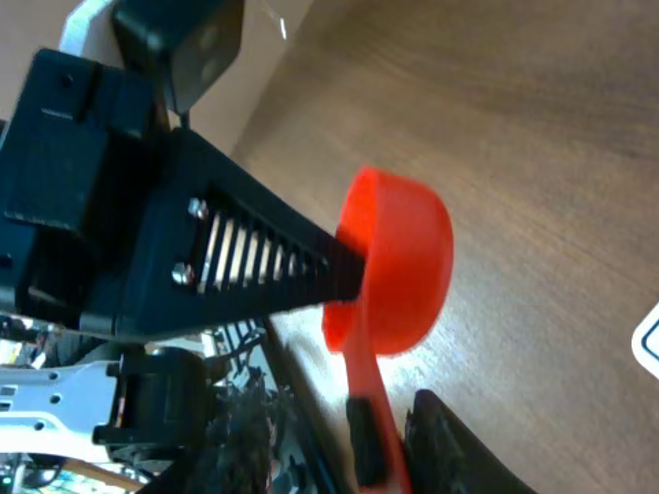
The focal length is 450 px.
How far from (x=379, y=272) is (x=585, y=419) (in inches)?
7.51

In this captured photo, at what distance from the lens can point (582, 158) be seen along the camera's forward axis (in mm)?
288

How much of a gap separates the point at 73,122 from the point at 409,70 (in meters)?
0.429

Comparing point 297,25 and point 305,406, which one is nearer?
point 305,406

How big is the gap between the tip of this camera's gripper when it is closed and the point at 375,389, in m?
0.009

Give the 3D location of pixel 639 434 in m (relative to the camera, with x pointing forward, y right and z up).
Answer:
(0.216, 0.155, -0.094)

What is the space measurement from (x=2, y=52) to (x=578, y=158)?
794 mm

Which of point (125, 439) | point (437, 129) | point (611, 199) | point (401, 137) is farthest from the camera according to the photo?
point (401, 137)

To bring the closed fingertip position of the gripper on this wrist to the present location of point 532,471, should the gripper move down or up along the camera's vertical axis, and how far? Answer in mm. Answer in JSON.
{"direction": "down", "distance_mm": 94}

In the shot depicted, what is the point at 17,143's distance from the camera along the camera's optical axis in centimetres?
10.2

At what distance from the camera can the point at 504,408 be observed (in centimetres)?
27.6

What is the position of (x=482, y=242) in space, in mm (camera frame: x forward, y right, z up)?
(329, 115, 4)

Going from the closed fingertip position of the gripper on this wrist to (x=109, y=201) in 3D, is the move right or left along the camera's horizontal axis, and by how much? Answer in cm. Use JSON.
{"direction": "left", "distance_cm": 6.1}

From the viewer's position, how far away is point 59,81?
4.25 inches

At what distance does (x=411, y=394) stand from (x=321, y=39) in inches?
22.28

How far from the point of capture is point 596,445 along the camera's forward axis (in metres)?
0.229

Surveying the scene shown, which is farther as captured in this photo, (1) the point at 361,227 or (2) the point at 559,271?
(2) the point at 559,271

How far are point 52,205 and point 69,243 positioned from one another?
1.1 centimetres

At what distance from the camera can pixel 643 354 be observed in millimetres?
214

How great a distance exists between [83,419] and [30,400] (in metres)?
0.037

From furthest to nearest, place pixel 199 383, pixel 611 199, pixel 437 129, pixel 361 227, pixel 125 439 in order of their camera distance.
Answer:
pixel 437 129, pixel 199 383, pixel 125 439, pixel 611 199, pixel 361 227

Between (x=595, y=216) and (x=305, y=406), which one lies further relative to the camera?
(x=305, y=406)

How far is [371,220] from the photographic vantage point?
0.130 meters

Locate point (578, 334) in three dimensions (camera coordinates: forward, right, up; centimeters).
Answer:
(25.4, 14.6, -5.1)

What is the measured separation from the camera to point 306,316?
1.572 ft

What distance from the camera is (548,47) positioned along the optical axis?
1.113ft

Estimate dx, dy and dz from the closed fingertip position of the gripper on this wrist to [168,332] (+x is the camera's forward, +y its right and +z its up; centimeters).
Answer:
(3.3, -4.9, 1.0)
